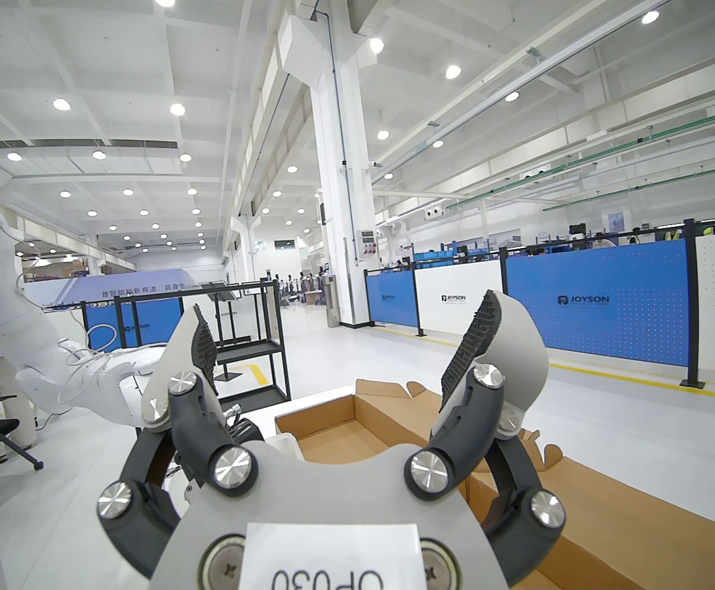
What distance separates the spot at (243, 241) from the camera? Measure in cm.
503.2 cm
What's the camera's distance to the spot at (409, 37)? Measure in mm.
3009 mm
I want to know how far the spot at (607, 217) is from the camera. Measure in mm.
3664 mm
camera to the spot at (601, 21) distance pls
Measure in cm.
255.0 cm
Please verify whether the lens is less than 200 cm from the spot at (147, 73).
No
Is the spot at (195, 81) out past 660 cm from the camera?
No
